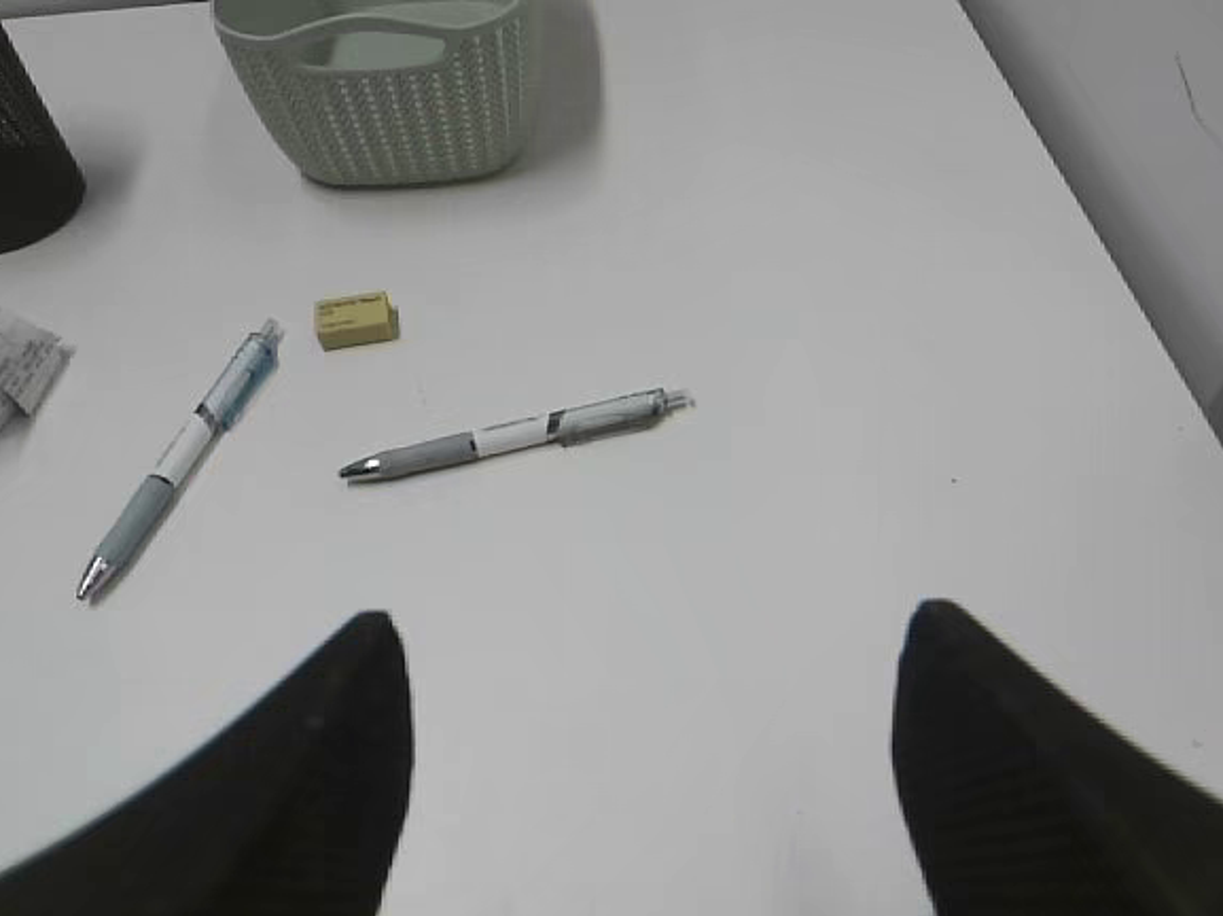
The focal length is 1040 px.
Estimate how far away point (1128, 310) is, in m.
0.472
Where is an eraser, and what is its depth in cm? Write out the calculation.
Location: (359, 319)
Edge pixels: (317, 326), (397, 313)
Apparent span = sqrt((397 - 317)^2 + (326 - 313)^2) = 81 px
Physical span: about 3.4 cm
Distance = focal length * physical span / apparent span = 1040 * 3.4 / 81 = 43.7 cm
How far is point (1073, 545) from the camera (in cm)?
39.6
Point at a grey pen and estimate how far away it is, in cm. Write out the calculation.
Location: (636, 412)
Edge pixels: (344, 477), (692, 399)
Apparent span = sqrt((692 - 344)^2 + (477 - 399)^2) = 357 px
Physical span: about 14.6 cm
Distance = focal length * physical span / apparent span = 1040 * 14.6 / 357 = 42.5 cm
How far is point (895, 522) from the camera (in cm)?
40.4
